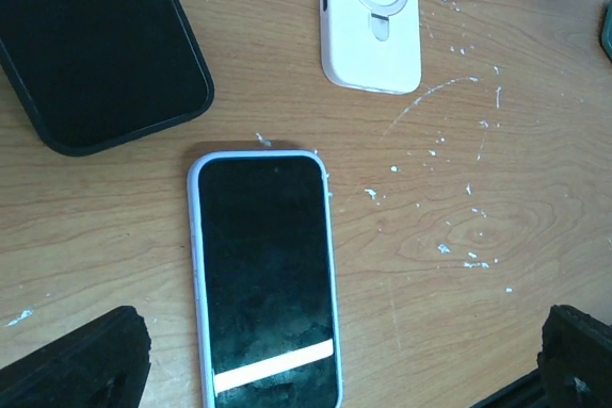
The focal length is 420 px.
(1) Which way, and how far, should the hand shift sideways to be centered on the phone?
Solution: Left by 0.039 m
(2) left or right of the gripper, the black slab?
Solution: Left
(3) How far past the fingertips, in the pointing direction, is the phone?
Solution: 0.098 m
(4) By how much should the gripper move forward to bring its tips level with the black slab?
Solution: 0.110 m
